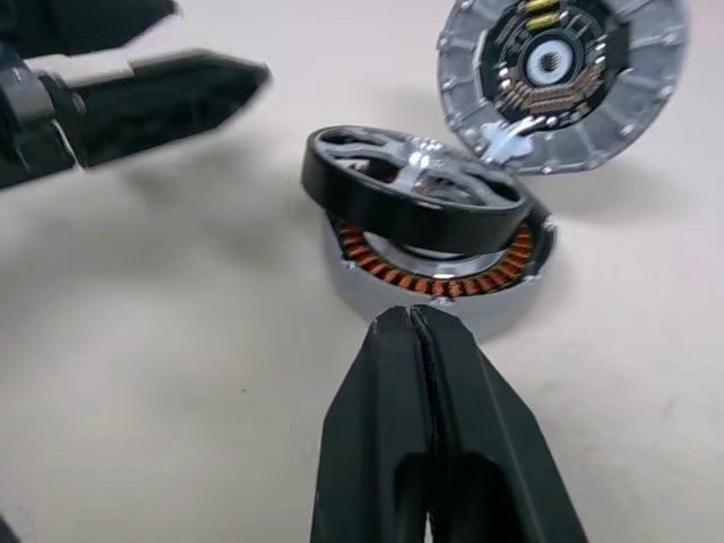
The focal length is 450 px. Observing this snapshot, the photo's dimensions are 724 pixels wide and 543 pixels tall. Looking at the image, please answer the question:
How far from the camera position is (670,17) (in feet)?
0.50

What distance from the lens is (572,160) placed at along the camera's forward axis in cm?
18.3

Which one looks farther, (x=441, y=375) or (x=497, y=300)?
(x=497, y=300)

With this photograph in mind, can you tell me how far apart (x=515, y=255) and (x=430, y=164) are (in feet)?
0.17

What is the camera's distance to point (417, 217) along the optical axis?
0.451ft

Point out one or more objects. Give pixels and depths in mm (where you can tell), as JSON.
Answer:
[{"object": "spoked rotor", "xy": [412, 188]}, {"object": "motor housing", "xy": [447, 296], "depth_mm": 150}, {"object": "lid", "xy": [562, 77], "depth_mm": 179}]

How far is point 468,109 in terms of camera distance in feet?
0.65

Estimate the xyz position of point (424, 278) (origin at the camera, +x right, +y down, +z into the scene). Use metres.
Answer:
(0.024, 0.003, 0.156)

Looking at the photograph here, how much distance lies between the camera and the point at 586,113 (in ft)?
0.58

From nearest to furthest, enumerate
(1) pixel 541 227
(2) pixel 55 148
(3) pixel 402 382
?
(3) pixel 402 382 < (2) pixel 55 148 < (1) pixel 541 227

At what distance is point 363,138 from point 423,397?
5.49 inches

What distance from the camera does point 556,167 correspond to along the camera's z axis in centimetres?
18.7

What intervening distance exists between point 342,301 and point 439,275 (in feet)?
0.14

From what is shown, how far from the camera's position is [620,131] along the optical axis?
0.563ft

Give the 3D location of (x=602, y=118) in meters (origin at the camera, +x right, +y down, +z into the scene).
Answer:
(0.097, -0.061, 0.174)

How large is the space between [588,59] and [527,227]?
70 millimetres

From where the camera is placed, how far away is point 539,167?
19.1 centimetres

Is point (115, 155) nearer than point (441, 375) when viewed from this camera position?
No
